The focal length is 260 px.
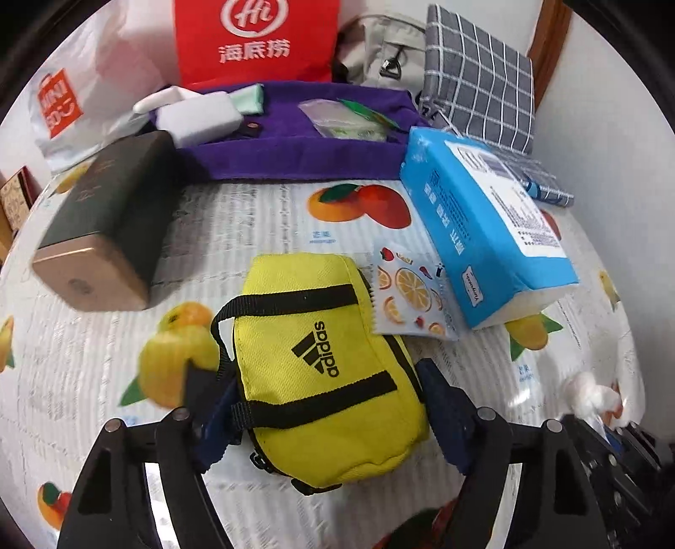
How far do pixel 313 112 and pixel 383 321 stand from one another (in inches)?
8.97

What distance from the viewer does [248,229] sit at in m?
0.174

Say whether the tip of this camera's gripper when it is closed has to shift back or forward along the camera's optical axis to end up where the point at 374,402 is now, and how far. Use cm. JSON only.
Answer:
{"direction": "back", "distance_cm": 3.5}

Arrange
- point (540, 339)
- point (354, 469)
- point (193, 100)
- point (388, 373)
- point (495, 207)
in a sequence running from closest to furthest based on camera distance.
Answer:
point (354, 469), point (388, 373), point (495, 207), point (540, 339), point (193, 100)

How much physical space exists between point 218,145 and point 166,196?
5.8cm

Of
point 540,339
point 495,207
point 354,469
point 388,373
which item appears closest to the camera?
point 354,469

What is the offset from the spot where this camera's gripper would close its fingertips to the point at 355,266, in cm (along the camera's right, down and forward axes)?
(1.1, -4.9, 0.1)

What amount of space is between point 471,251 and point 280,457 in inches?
5.80

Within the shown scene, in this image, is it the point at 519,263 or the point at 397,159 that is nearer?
the point at 519,263

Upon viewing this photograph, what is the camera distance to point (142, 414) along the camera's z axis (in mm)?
102

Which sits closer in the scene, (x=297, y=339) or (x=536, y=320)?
(x=297, y=339)

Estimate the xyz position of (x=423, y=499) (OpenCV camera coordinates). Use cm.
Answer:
(4.8, 10.9, 9.9)

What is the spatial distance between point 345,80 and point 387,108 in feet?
0.404

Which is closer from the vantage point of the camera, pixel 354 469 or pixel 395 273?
pixel 354 469

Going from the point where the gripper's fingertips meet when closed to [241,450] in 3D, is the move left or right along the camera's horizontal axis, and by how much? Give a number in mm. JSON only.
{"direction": "left", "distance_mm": 44}

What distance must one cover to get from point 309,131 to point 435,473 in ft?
1.047

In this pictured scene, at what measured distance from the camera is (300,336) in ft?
0.353

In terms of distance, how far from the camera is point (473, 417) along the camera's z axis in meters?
0.068

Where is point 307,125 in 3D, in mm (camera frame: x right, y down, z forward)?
(-30, -194, 253)

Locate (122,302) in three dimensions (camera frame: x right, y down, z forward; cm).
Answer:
(-13.1, 0.5, 12.1)

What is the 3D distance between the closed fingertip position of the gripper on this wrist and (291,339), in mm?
34

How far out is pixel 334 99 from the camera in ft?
0.966

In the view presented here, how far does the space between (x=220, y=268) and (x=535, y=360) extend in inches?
9.23

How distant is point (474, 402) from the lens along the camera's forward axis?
5.05 inches

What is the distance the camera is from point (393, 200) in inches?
8.15

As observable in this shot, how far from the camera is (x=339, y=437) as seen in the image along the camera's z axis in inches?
3.41

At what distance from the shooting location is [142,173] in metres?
0.114
